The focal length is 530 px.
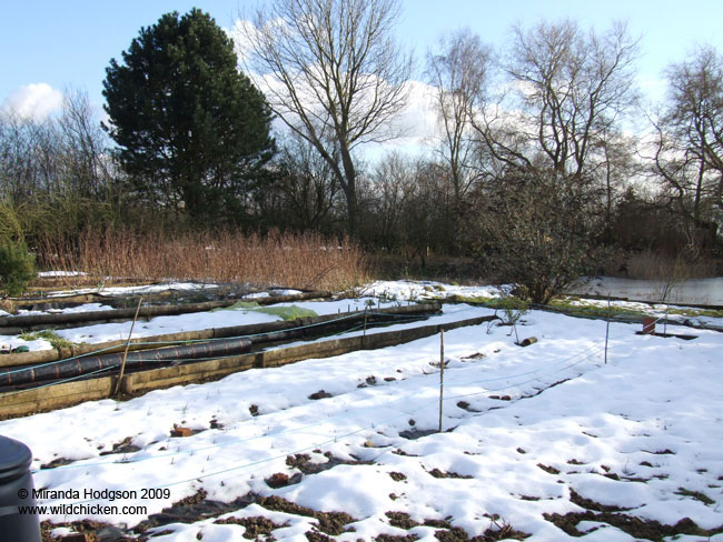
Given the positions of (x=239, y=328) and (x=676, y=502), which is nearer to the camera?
(x=676, y=502)

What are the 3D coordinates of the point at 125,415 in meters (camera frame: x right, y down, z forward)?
(-1.86, 1.14, 4.16)

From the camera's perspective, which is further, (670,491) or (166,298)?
(166,298)

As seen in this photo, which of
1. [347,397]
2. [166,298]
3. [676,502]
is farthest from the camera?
[166,298]

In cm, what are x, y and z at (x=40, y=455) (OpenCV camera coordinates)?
(-209, 120, 344)

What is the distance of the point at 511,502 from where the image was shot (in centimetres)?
300

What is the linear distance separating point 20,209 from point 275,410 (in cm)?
1403

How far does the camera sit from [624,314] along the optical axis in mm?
9969

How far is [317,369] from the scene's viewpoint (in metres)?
5.74

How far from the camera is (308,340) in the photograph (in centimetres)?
733

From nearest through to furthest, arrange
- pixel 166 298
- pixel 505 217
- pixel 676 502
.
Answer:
1. pixel 676 502
2. pixel 166 298
3. pixel 505 217

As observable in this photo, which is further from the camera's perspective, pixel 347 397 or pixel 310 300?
pixel 310 300

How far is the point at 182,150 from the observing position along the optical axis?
21266mm

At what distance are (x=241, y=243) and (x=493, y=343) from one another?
8.51m

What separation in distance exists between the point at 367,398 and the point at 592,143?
2510cm

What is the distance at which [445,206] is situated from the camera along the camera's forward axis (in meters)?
28.0

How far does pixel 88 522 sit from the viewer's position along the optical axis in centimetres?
266

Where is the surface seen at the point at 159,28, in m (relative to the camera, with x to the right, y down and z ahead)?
(-8.07, -9.71, 21.12)

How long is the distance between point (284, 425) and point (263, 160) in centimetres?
2160

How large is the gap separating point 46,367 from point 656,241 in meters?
28.1

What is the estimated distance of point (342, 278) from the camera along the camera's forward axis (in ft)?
43.4

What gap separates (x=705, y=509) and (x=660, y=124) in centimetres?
2759

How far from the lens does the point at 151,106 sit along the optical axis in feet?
66.9
